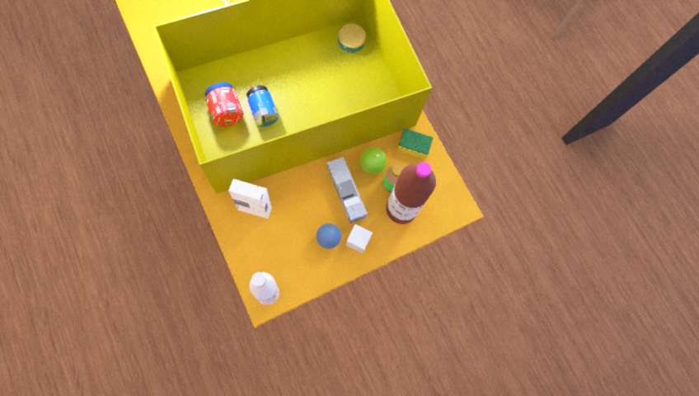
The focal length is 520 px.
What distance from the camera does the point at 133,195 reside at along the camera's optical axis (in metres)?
2.372

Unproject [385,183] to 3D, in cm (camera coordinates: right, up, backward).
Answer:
(9.8, 3.9, -142.7)

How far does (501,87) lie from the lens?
8.759ft

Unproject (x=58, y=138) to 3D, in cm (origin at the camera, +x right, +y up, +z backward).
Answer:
(-135.6, 27.8, -243.2)

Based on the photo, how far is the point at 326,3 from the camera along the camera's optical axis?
1.495 m

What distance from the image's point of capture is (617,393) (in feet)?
7.379

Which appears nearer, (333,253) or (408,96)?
(408,96)

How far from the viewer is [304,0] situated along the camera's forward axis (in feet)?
4.742

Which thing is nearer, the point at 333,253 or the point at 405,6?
the point at 333,253

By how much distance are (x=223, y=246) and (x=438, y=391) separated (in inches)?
50.49

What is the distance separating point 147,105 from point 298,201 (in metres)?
1.438

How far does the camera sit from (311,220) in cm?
141.8

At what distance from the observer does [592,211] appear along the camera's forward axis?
2496mm

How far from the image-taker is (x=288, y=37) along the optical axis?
62.02 inches

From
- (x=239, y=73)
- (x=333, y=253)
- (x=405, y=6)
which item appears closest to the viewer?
(x=333, y=253)

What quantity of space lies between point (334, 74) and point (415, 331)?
1231mm

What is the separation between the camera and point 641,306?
7.781 feet

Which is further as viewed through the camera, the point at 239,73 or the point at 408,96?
the point at 239,73

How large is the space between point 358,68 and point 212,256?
1172 millimetres

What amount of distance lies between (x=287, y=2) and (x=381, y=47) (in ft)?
1.023

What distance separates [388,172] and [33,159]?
185.2 cm

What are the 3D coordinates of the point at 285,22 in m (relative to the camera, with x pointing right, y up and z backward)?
(-0.184, 0.504, -1.504)

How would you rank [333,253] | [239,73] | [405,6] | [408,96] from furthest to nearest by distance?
1. [405,6]
2. [239,73]
3. [333,253]
4. [408,96]
